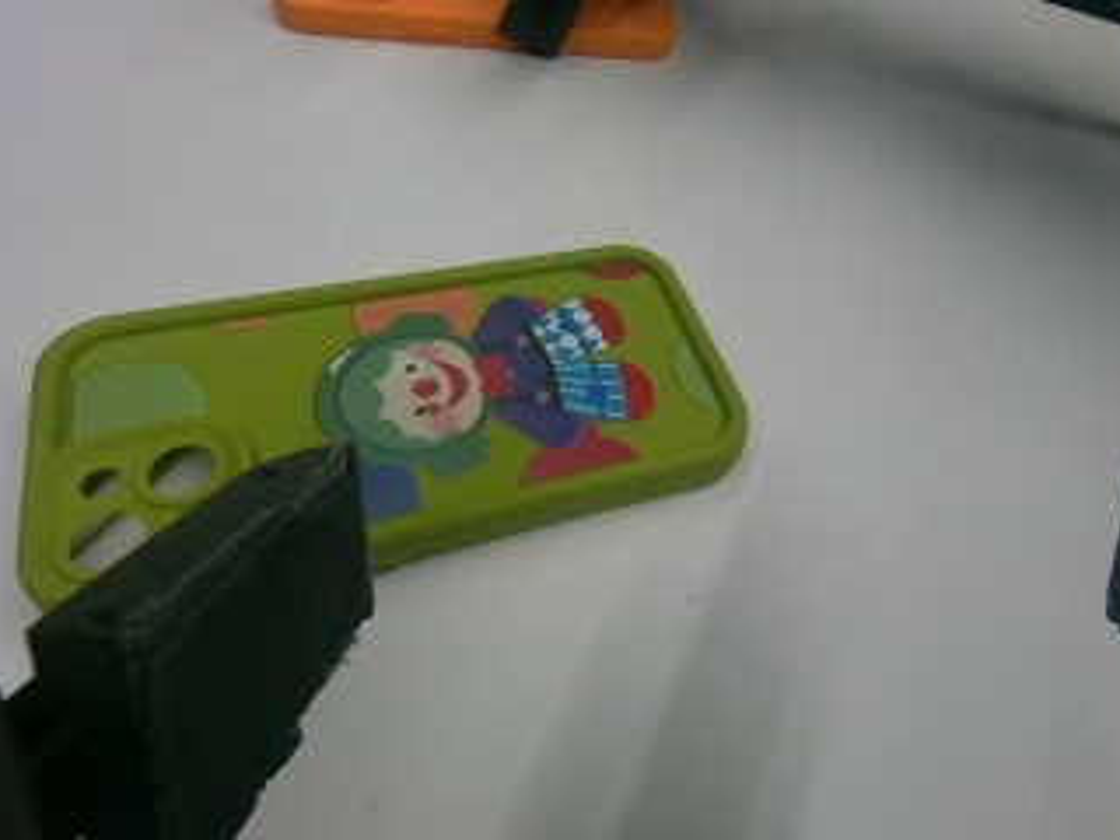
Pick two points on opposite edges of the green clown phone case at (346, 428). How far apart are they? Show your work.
Real span ~ 15.1 cm
Endpoints: (27, 473), (730, 375)
Apparent span = sqrt((730 - 27)**2 + (473 - 375)**2) = 710 px
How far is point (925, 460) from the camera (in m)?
0.206
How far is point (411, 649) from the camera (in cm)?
15.3
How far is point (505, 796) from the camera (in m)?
0.140
